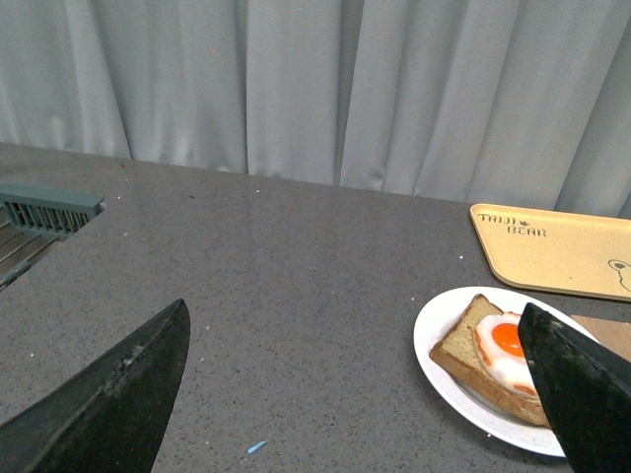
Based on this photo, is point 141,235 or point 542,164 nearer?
point 141,235

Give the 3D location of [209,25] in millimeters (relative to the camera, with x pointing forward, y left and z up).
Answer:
(638, 172, 355)

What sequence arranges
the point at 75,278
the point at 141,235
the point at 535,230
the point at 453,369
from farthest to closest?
1. the point at 535,230
2. the point at 141,235
3. the point at 75,278
4. the point at 453,369

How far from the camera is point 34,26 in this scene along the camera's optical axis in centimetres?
69.8

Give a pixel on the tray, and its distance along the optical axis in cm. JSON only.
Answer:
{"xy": [552, 246], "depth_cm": 61.6}

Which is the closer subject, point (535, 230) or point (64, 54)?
point (535, 230)

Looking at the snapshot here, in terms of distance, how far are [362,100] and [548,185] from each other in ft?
1.172

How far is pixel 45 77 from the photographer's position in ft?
2.477

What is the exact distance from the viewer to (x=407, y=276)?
1.768 ft

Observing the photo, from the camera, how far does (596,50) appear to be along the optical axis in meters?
0.561

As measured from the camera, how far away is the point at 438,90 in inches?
24.85

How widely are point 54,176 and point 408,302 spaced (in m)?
0.700

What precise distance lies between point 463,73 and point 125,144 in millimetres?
657

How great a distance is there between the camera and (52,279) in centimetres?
49.8

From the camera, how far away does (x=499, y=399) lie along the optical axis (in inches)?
14.02

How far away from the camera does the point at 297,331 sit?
44.0 centimetres

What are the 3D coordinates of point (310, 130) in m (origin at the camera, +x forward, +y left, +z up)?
(0.706, 0.009, 0.200)

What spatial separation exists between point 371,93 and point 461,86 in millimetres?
141
